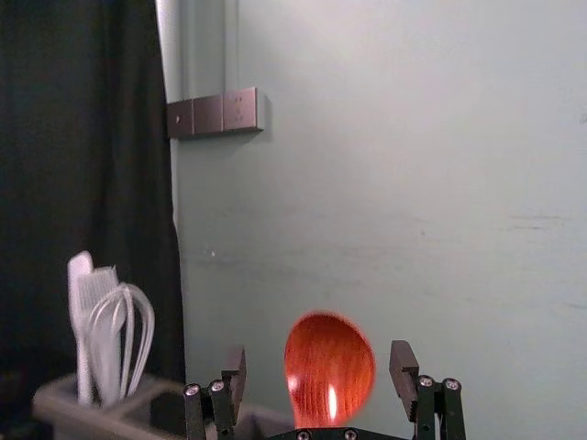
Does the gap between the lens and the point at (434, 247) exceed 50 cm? yep
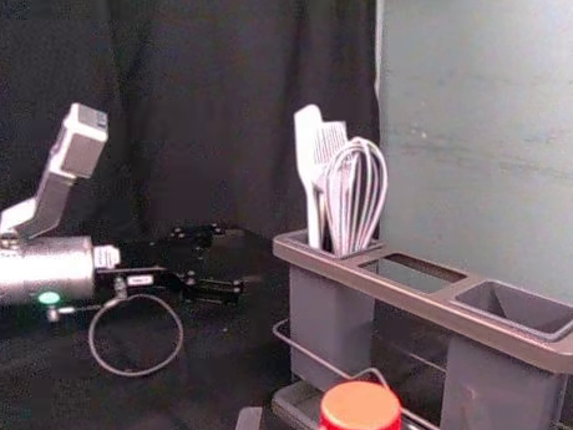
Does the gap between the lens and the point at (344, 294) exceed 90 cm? nope
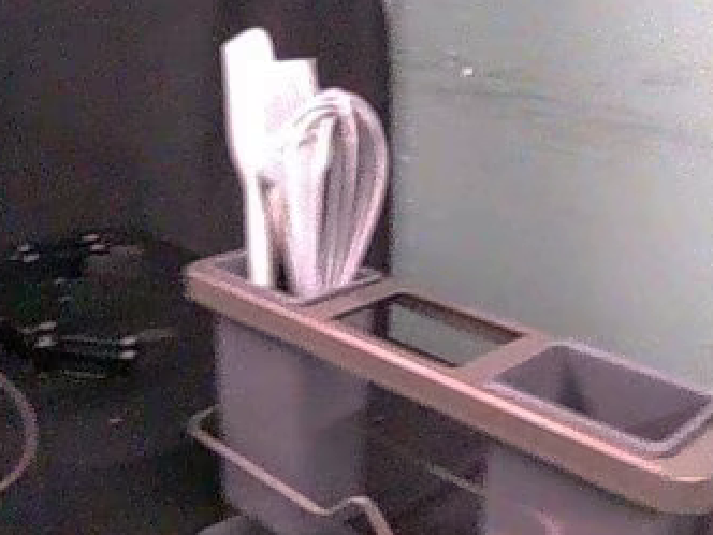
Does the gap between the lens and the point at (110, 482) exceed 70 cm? nope
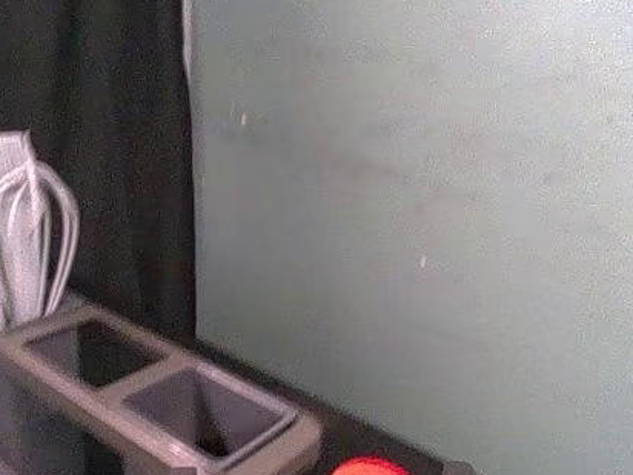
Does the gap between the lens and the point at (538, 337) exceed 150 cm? nope
